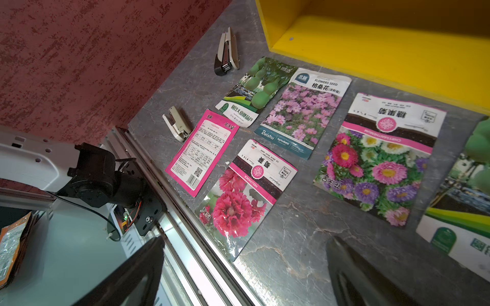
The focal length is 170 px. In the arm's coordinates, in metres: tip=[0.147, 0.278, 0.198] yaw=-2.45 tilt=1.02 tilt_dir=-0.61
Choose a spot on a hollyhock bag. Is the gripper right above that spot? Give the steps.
Hollyhock bag: at (240, 199)
Going straight down, the gripper lands at: (294, 250)
Gap right in the picture ≈ -0.084 m
Gap up in the picture ≈ 0.075 m
Picture right, in the arm's axes = (cos(yaw), sin(yaw)) = (cos(-2.45), sin(-2.45)) = (-0.770, -0.638)
Picture up, in the arm's axes = (-sin(yaw), cos(yaw)) = (0.638, -0.770)
Move = gap right × picture right + gap up × picture up = -0.084 × (-0.770, -0.638) + 0.075 × (0.638, -0.770) = (0.113, -0.004) m
New position = tip + move = (0.147, 0.278) + (0.113, -0.004) = (0.260, 0.274) m
Length of the move = √(0.113² + (-0.004)²) = 0.113 m
Lined up (within 0.02 m)? 0.113 ≥ 0.02, so no
